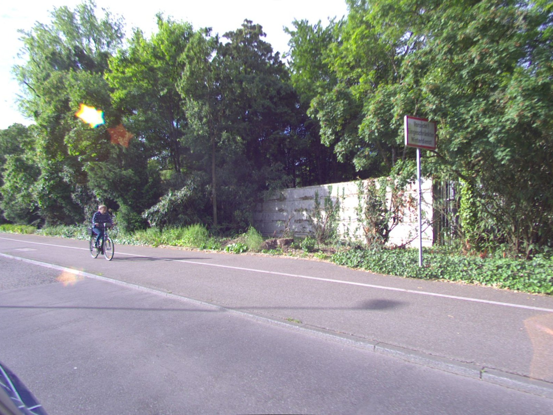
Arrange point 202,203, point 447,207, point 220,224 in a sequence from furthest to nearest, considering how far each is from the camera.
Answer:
point 202,203
point 220,224
point 447,207

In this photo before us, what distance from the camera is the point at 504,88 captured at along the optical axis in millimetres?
6427

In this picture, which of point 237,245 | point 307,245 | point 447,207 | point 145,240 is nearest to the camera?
point 307,245

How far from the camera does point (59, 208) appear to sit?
1070 inches

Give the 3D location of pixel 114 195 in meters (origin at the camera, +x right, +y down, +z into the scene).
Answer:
(-9.89, -0.72, 21.12)

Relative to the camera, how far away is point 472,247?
22.2ft

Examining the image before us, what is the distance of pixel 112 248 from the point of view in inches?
396

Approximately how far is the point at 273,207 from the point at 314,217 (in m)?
3.43

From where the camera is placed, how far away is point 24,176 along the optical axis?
2495cm

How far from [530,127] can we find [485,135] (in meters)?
1.21

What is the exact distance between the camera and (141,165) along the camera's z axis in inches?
691

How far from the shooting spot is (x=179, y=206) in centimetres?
1818

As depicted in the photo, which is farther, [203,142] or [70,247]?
[203,142]

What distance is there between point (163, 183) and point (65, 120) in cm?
890

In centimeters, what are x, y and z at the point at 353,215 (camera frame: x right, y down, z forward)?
(329, 34, 1477)

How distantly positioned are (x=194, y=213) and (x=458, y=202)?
9.66 m

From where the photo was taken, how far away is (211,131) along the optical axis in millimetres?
21424

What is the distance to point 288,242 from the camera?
10141mm

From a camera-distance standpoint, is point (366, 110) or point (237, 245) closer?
point (366, 110)

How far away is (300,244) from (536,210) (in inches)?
229

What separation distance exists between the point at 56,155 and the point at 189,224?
45.7 feet

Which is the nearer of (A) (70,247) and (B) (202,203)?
(A) (70,247)

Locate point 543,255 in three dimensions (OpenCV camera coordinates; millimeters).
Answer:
(4470, 776, 5737)
